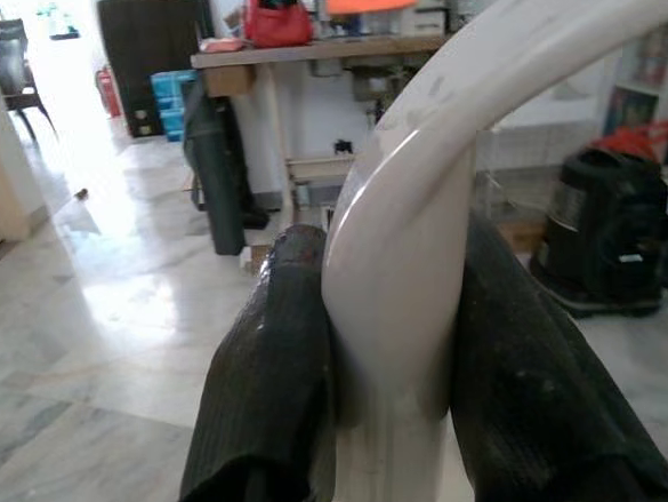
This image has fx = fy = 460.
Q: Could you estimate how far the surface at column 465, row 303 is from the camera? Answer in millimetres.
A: 65 mm
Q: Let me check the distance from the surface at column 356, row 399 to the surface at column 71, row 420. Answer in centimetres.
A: 122.8 cm
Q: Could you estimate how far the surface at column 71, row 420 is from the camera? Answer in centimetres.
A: 106.5 cm
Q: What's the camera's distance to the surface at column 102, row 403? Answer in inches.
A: 43.7 in
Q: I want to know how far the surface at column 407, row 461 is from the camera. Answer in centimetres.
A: 8.0 cm
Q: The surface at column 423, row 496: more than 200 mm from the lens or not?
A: No
